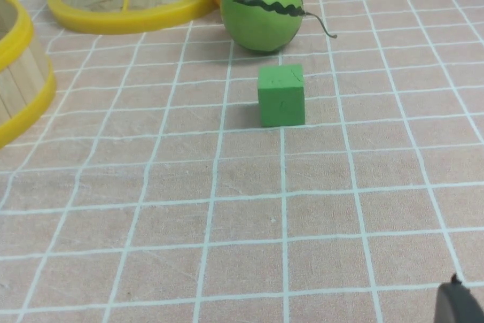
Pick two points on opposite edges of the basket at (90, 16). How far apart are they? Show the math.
True size: about 15.9 cm
Edges: (55, 17), (200, 17)
Size in the image = 200 - 55 = 145 px
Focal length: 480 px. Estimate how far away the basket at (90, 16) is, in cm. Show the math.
Distance from the camera = focal length * true size / size in the image = 480 * 15.9 / 145 = 52.6 cm
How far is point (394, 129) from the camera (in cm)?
36.8
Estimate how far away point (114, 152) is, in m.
0.37
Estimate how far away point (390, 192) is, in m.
0.32
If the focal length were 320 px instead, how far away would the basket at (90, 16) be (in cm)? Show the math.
Distance from the camera = focal length * true size / size in the image = 320 * 15.9 / 145 = 35.1 cm
